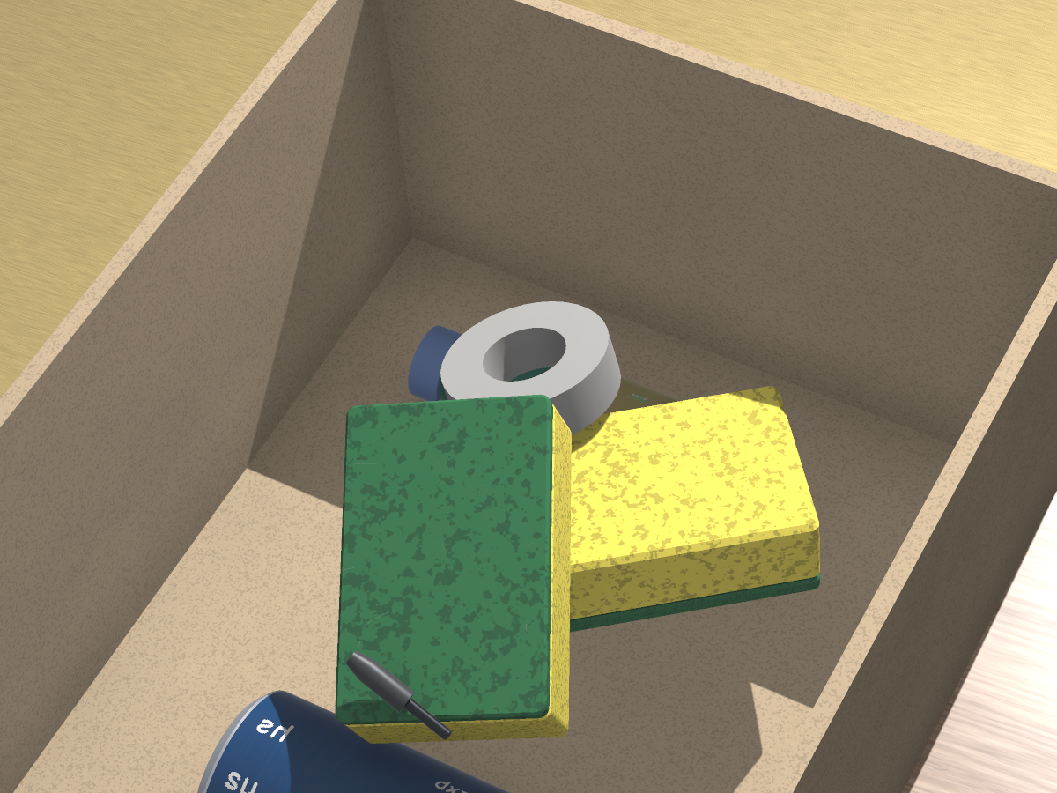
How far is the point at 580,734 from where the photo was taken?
1.031 m

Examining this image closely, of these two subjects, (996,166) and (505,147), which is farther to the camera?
(505,147)

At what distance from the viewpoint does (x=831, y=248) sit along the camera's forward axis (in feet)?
3.436

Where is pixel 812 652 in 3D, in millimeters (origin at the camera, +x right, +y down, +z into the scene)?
(108, 97, 1047)

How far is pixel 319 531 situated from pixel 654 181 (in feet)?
0.626

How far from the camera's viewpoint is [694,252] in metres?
1.091

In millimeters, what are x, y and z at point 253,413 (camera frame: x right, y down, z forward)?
(-109, 7, 1100)

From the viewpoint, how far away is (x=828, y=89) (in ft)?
7.303

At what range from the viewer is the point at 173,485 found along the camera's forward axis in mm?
1058

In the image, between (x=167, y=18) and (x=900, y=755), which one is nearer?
(x=900, y=755)

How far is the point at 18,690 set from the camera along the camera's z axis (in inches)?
39.44

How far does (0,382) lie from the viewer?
2.087 m

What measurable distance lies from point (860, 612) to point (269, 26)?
4.420 feet

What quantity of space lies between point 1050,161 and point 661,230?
114.0 centimetres

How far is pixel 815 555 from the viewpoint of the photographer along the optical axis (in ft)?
3.237

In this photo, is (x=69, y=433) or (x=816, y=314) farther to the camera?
(x=816, y=314)

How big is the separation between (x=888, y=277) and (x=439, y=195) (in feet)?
0.677
